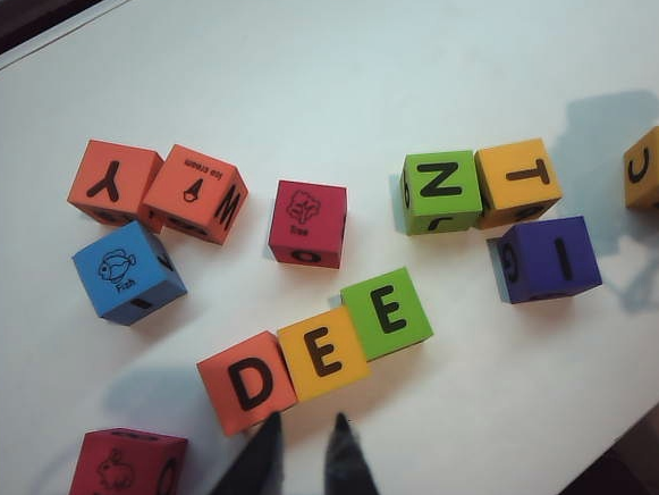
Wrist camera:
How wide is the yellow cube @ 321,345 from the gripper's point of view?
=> 1.9 inches.
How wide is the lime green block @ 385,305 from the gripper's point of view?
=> 1.8 inches.
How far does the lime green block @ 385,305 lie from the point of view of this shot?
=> 13.8 inches.
